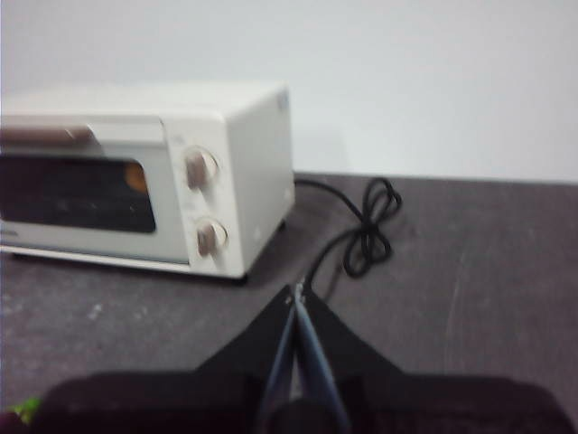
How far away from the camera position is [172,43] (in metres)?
0.777

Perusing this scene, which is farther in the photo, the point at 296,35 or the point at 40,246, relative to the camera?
the point at 296,35

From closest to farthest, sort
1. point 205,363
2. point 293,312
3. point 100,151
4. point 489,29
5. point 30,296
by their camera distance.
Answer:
point 205,363
point 293,312
point 100,151
point 30,296
point 489,29

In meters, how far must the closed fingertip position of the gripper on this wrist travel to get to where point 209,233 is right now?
0.292

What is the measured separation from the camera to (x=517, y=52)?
650mm

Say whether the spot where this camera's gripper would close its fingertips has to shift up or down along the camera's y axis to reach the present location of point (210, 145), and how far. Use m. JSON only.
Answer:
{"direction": "up", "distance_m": 0.091}

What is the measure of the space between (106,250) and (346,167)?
1.568 ft

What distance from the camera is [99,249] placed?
0.475m

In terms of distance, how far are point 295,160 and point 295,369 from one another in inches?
21.98

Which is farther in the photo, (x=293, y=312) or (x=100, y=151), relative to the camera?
(x=100, y=151)

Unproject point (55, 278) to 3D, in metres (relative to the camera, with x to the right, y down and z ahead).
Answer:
(-0.294, 0.077, 0.501)

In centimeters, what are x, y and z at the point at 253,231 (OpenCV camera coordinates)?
(-4.8, 1.8, 45.1)

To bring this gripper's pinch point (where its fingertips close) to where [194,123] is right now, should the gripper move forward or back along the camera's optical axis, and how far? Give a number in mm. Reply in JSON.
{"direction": "forward", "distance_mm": 237}

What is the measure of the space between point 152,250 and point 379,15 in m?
0.523

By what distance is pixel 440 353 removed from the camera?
1.193 ft

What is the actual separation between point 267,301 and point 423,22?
0.521 meters

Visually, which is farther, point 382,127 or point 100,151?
point 382,127

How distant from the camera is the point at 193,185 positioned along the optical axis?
38.3cm

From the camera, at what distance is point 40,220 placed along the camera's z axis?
481 millimetres

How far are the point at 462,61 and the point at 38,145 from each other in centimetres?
62.3

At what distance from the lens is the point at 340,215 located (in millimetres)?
631

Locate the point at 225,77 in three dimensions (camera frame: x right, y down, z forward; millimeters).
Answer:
(-136, -265, 783)

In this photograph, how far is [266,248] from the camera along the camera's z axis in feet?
1.801

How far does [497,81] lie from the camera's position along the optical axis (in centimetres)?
67.4

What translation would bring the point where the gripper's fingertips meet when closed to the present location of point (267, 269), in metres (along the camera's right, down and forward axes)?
(-0.035, 0.041, 0.367)

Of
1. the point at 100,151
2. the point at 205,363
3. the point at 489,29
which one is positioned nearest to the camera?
the point at 205,363

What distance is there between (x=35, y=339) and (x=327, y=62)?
23.55 inches
